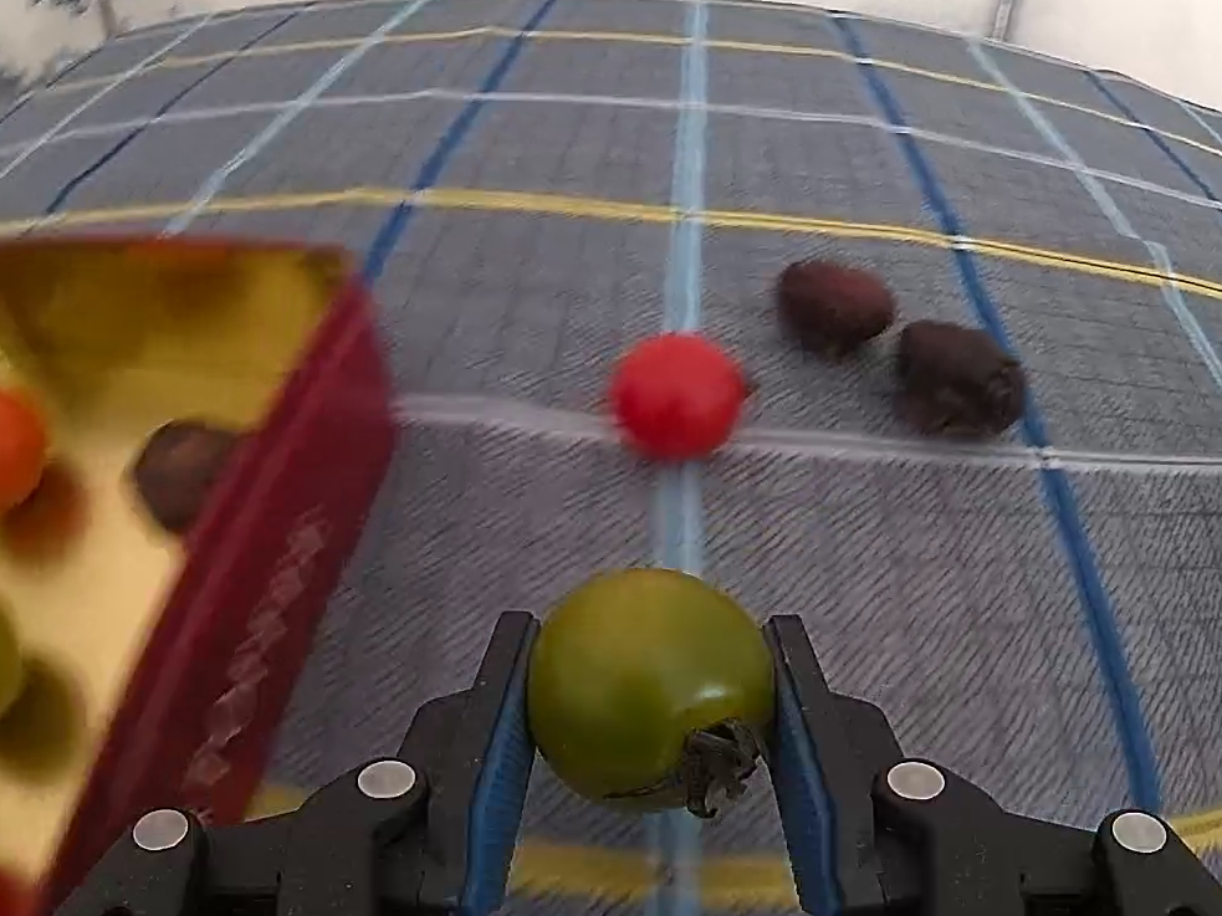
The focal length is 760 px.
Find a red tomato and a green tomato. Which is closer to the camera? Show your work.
Red tomato: at (678, 393), depth ≈ 17.4 cm
Green tomato: at (650, 685), depth ≈ 9.1 cm
Compare the depths: 9.1 < 17.4
Closer to the camera: green tomato
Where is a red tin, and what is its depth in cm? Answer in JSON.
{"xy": [271, 577], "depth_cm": 12.9}
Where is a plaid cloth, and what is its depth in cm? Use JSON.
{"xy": [1203, 714], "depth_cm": 13.9}
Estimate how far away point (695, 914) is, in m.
0.116
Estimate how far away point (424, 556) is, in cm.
16.6
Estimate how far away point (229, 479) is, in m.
0.115
